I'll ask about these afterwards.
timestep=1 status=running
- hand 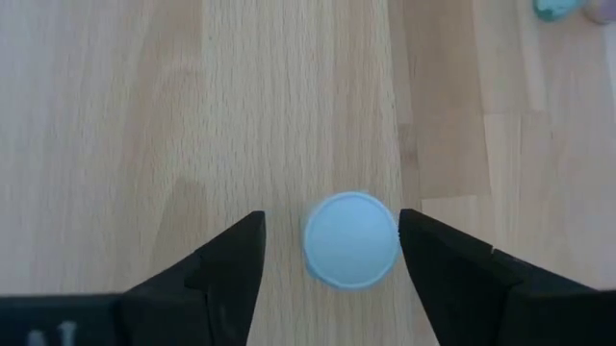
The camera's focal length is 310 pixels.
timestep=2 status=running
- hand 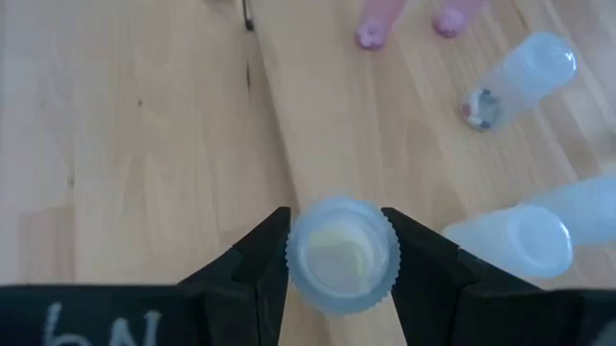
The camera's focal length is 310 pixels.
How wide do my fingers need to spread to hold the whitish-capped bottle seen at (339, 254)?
1.2 inches

